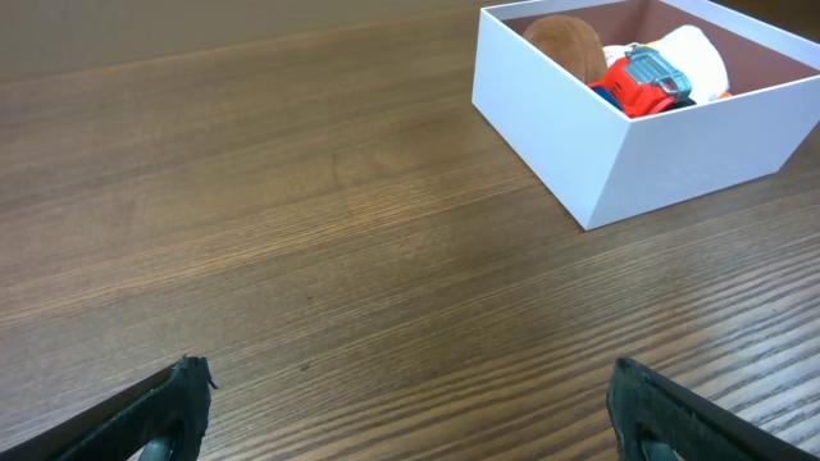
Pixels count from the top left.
What's the distance from the claw tips to the brown plush at pixel (561, 36)? Roughly is fine. Answer: 32 centimeters
